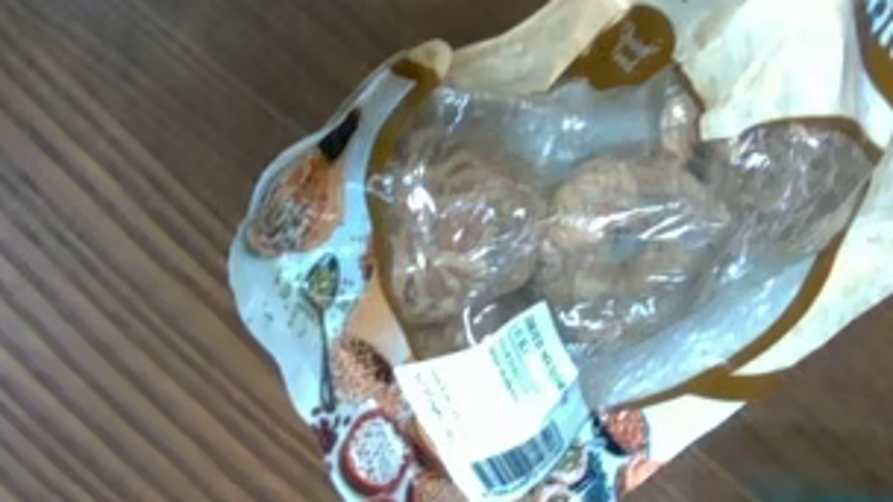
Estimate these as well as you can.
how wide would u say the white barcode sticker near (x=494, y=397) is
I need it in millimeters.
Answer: 37 mm.
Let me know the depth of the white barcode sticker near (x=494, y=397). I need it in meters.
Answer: 0.219 m.
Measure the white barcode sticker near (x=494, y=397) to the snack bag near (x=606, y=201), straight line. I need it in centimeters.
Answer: 5.1 cm.
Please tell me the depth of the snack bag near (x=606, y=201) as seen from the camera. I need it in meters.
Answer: 0.212 m.
